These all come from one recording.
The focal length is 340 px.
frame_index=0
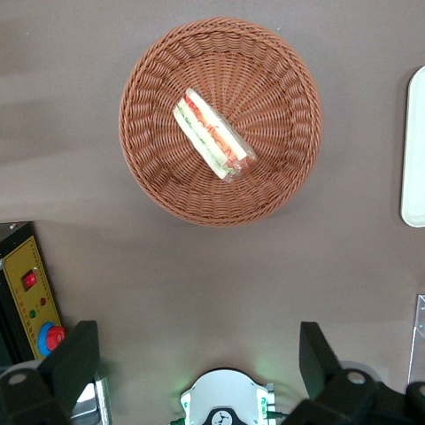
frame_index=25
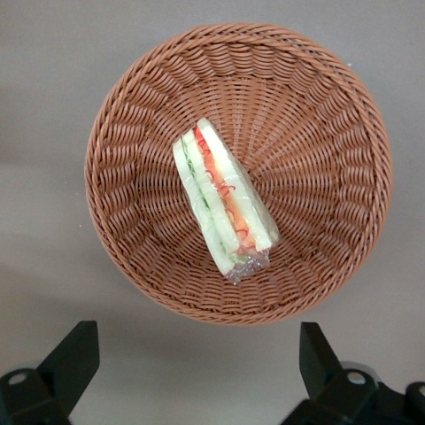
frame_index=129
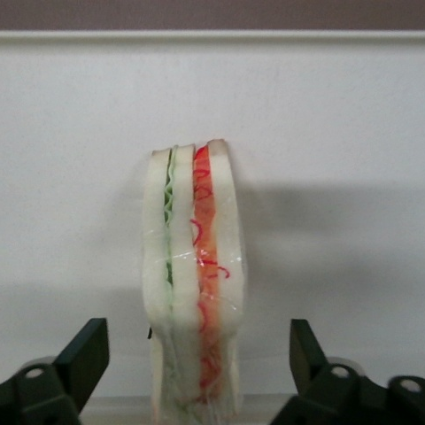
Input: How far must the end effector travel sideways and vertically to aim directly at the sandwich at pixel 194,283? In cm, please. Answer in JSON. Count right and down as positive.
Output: {"right_cm": -0.2, "down_cm": -2.7}
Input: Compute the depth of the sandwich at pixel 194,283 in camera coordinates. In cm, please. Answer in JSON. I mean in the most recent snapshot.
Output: {"estimate_cm": 14.5}
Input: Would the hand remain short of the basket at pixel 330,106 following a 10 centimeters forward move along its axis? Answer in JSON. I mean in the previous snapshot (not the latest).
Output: {"estimate": true}
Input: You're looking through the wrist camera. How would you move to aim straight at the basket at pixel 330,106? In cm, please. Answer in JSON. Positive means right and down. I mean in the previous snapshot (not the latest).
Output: {"right_cm": 11.1, "down_cm": -12.8}
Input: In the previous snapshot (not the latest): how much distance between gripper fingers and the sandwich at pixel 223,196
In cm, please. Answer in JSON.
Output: {"estimate_cm": 13.8}
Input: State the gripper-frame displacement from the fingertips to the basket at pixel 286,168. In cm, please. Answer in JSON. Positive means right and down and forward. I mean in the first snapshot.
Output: {"right_cm": 10.7, "down_cm": -6.5, "forward_cm": 39.1}
